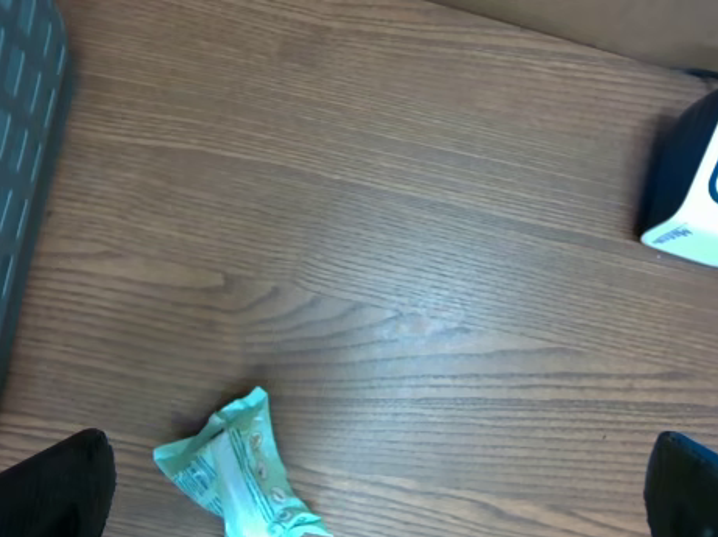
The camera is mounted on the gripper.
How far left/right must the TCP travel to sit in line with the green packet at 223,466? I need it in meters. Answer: 0.092 meters left
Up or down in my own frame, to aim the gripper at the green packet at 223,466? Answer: down
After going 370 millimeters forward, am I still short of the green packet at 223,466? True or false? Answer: false
